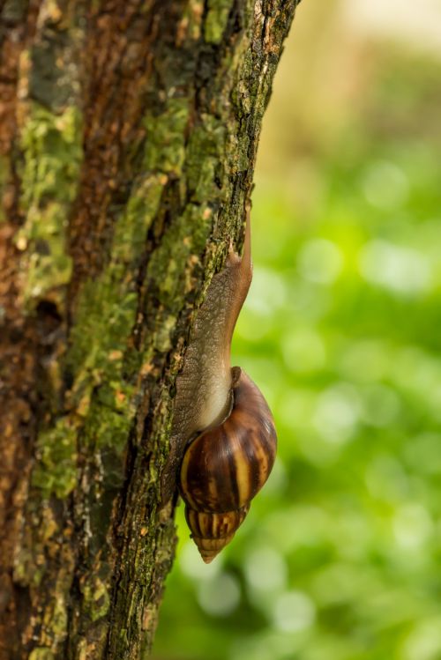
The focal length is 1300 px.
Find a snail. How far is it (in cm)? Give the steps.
Location: (219, 418)
Edge pixels: (211, 560), (248, 209)
Size in the image = √((248 - 211)² + (560 - 209)²) = 353 px
True size ≈ 12.7 cm
Distance from the camera = focal length × true size / size in the image = 1300 × 12.7 / 353 = 46.8 cm
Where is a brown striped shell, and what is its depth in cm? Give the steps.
Location: (227, 468)
Edge pixels: (199, 551), (256, 385)
Size in the image = √((256 - 199)² + (551 - 385)²) = 176 px
True size ≈ 6.2 cm
Distance from the camera = focal length × true size / size in the image = 1300 × 6.2 / 176 = 45.8 cm
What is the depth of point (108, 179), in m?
0.365
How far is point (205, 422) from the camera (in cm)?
47.6
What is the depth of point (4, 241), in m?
0.358
